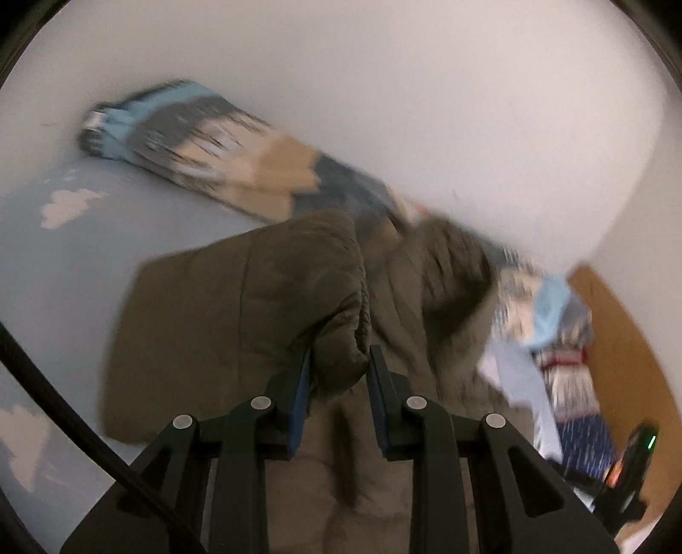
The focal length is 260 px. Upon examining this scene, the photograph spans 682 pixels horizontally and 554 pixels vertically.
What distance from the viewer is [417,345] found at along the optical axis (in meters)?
0.421

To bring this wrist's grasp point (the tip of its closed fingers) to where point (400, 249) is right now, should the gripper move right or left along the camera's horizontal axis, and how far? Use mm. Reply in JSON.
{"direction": "right", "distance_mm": 98}

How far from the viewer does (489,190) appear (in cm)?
87.0

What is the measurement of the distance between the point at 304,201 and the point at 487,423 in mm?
506

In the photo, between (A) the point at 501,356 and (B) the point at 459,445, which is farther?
(A) the point at 501,356

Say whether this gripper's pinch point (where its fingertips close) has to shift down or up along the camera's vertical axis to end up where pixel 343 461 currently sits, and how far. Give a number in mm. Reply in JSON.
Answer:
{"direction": "down", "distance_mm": 136}

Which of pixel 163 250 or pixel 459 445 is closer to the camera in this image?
pixel 459 445

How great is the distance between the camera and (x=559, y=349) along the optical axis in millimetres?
721

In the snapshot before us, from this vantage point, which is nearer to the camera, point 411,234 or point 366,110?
point 411,234

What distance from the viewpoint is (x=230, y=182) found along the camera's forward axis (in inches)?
18.30

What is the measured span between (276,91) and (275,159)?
1.553ft

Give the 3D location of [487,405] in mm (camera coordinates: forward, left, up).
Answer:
(399, -277, -224)

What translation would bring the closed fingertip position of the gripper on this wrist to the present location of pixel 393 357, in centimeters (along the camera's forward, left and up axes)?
(25.7, -8.3, -7.4)

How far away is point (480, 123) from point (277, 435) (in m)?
1.054

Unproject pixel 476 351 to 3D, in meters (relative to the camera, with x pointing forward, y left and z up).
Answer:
(0.449, -0.266, -0.126)

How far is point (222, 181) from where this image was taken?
46.0cm

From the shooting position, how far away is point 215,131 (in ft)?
1.596

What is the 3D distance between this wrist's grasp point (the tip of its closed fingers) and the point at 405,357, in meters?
0.292

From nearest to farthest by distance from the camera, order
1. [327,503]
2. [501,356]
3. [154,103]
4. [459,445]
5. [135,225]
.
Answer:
[459,445], [327,503], [135,225], [154,103], [501,356]

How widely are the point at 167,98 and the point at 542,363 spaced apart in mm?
1414

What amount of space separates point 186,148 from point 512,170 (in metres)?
1.083

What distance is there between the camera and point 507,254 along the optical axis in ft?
2.317

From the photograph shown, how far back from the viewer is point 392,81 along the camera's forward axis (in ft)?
2.250

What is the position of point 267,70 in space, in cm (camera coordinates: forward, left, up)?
(68.8, 25.8, 77.5)

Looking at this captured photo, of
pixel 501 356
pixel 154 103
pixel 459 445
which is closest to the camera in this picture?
pixel 459 445

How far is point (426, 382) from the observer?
1.258 feet

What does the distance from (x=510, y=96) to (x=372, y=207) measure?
2.546 ft
